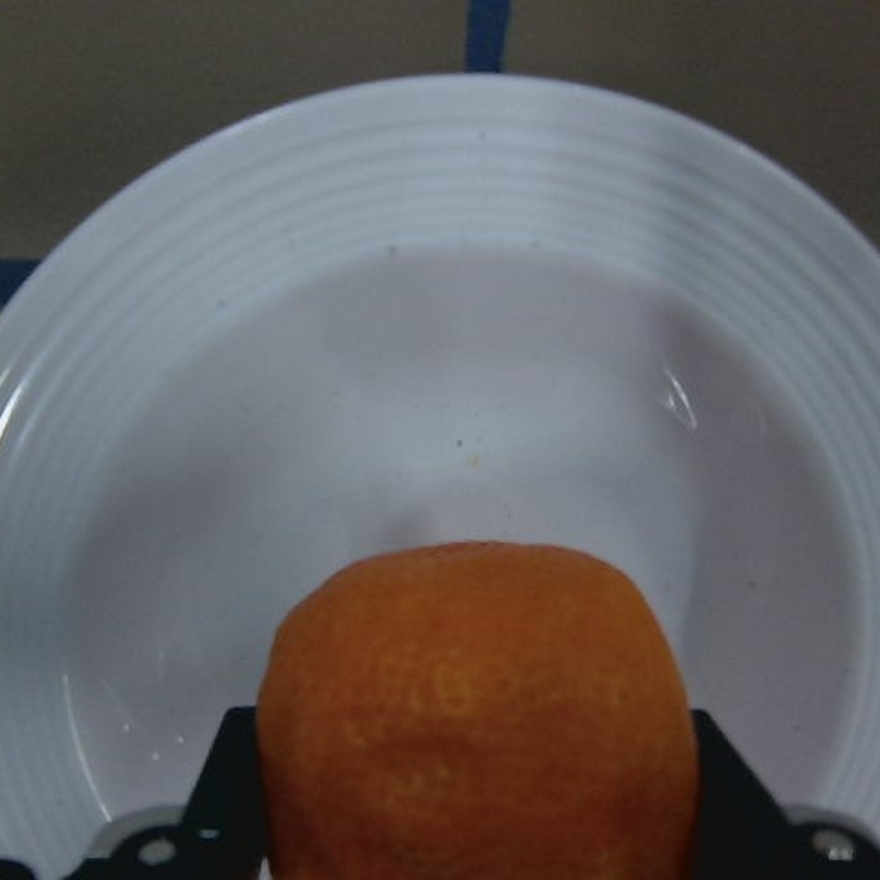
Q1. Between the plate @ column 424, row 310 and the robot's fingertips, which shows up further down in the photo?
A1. the robot's fingertips

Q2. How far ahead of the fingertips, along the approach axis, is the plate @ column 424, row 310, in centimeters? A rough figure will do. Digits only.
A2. 3

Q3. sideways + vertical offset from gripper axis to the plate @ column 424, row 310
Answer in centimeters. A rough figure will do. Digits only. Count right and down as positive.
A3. [-1, -8]

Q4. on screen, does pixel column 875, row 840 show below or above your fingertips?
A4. below

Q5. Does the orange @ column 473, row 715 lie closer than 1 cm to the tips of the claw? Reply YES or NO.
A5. NO

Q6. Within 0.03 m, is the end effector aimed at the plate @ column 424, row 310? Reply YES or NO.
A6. NO

